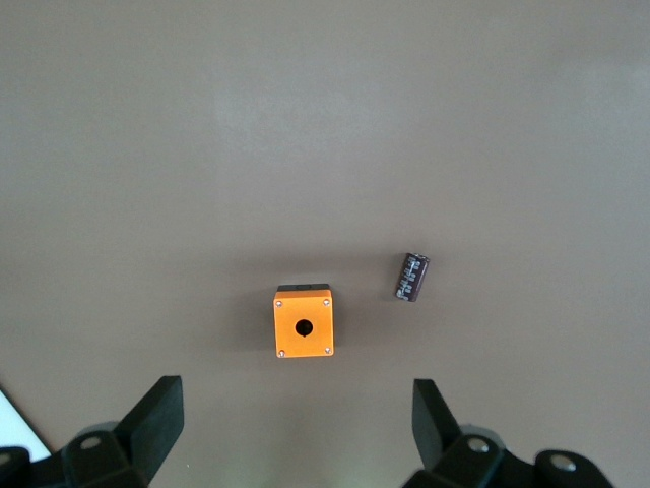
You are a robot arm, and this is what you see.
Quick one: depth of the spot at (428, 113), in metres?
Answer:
0.508 m
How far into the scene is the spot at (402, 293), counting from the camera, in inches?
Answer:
20.9 in
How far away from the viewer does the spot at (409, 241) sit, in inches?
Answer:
21.2 in
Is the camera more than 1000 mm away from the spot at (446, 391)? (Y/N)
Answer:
N
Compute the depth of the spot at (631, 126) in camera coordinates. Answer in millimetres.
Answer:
523 mm
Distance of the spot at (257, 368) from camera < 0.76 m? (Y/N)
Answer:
Y
